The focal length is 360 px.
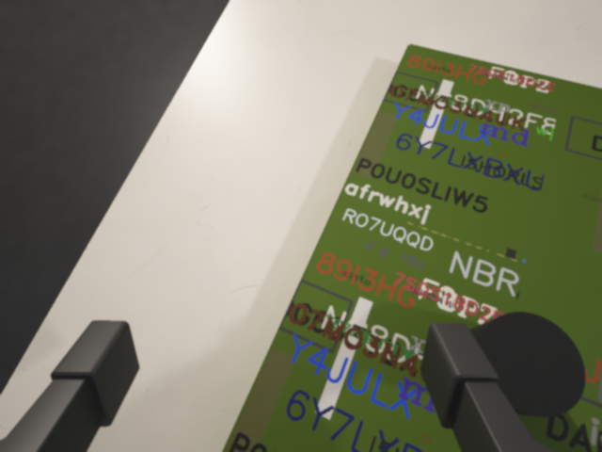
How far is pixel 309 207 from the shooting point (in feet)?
0.551

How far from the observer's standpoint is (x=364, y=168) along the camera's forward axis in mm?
159

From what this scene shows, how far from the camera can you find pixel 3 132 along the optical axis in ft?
3.694

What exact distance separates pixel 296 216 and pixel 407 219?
0.164 ft

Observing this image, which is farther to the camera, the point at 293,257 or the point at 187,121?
the point at 187,121

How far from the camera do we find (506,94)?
0.170 metres

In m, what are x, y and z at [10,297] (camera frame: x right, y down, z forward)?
(-0.725, 0.177, 0.892)

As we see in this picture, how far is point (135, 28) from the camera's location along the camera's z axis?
4.232ft

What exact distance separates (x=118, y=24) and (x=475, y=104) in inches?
60.01

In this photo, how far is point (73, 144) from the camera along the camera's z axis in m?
1.084

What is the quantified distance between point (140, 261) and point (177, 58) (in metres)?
1.245

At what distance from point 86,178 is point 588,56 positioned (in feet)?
3.738

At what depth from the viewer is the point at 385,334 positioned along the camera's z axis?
129 millimetres

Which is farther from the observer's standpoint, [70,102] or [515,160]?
[70,102]

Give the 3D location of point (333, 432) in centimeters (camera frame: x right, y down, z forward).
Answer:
(1.1, 6.8, 11.7)

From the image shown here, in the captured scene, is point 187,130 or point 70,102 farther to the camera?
point 70,102

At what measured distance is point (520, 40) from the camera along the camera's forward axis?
20.2 centimetres

